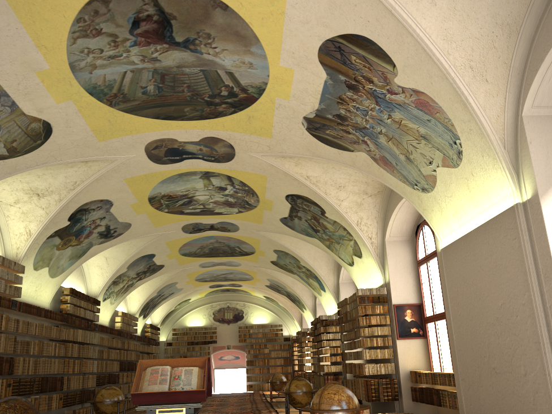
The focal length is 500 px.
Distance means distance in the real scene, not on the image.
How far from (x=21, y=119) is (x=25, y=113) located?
166 mm

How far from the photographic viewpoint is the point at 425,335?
14305 mm

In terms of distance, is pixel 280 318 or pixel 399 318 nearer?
pixel 399 318

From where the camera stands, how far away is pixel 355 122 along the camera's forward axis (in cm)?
1034

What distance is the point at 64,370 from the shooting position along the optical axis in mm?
17172

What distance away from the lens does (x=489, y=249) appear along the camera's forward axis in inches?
338

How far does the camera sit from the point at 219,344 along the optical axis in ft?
127

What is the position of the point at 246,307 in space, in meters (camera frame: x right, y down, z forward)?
(-2.31, 7.97, 39.64)

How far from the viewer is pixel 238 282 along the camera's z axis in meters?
34.8

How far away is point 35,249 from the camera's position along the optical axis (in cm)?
1493

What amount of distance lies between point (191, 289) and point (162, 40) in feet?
89.7

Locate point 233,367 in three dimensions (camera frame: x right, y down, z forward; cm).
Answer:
(-349, 1311, 4074)

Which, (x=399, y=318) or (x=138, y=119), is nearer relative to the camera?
(x=138, y=119)

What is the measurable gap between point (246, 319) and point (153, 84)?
31030 mm

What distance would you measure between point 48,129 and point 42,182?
124 inches

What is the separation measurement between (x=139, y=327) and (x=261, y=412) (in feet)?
48.4

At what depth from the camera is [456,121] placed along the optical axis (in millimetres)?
8222

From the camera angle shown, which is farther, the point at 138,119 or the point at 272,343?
the point at 272,343

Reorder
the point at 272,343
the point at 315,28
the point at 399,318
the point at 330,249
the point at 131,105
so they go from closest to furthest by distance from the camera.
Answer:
the point at 315,28 < the point at 131,105 < the point at 399,318 < the point at 330,249 < the point at 272,343

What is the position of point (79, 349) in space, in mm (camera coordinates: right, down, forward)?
(-7442, 5386, 18832)

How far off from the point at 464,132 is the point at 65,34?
22.6ft

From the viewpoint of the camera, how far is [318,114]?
35.2 ft

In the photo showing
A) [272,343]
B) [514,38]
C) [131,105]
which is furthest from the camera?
[272,343]
